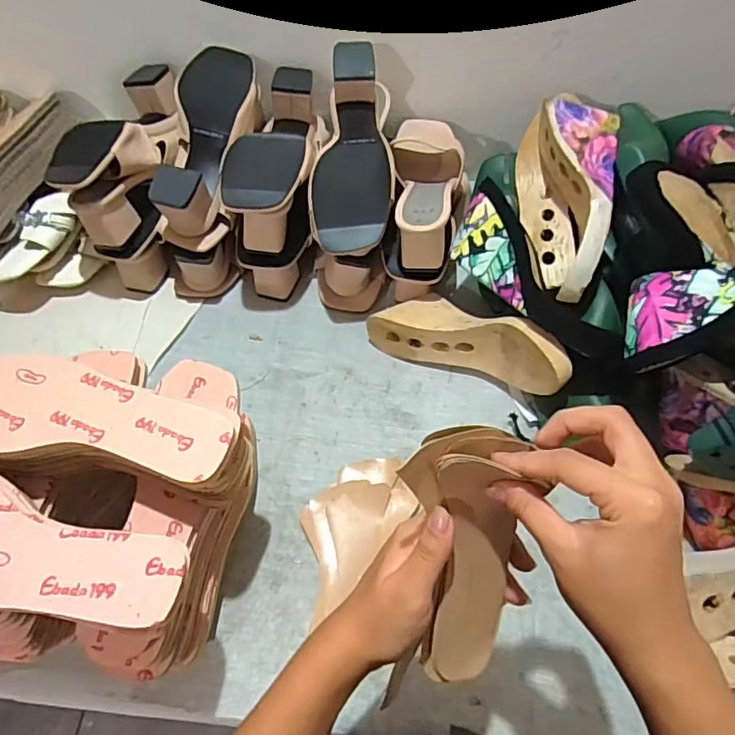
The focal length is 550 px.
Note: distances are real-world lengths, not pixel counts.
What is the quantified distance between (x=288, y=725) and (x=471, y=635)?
11.8 centimetres

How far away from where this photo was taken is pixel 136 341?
678 mm

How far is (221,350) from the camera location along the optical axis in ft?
2.222

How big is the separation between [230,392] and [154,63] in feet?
1.558

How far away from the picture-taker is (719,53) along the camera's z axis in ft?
2.148

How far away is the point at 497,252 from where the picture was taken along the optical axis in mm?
591

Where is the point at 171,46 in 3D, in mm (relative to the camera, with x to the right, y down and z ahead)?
(-249, -408, 705)

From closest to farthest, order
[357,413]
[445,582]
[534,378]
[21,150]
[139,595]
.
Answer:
[445,582] < [139,595] < [534,378] < [357,413] < [21,150]

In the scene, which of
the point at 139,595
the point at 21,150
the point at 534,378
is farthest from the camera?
the point at 21,150

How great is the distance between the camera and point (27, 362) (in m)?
0.453

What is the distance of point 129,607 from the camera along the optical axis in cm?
35.2

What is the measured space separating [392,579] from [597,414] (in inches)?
5.49

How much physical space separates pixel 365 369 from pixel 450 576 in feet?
1.171

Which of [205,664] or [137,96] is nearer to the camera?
[205,664]

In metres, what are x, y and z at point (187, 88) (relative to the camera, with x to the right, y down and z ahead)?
(-0.210, -0.326, 0.648)

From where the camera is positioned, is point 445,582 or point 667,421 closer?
point 445,582

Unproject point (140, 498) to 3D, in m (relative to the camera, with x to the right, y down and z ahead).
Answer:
(-0.185, 0.107, 0.452)

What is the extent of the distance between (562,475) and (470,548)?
8.3 centimetres

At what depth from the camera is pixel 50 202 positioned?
710mm

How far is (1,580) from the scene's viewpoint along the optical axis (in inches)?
14.17

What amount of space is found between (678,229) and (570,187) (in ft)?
0.436

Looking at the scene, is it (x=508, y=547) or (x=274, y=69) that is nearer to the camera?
(x=508, y=547)

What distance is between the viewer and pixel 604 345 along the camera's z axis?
54.1cm
